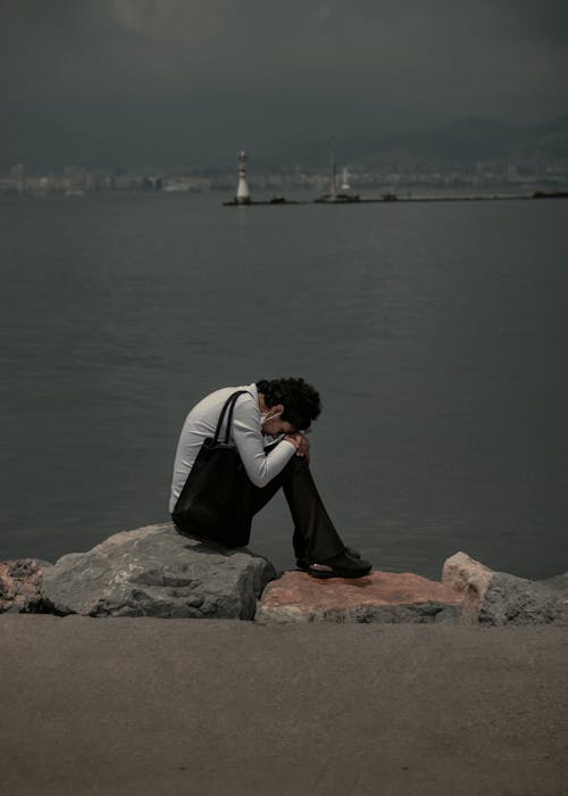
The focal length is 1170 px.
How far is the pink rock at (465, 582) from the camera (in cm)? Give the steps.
Edges: (483, 564), (464, 617)
Real size ≈ 19.9 cm
Apparent size = sqrt((483 - 464)^2 + (617 - 564)^2) = 56 px
Depth = focal length * real size / apparent size = 1170 * 19.9 / 56 = 415.8 cm
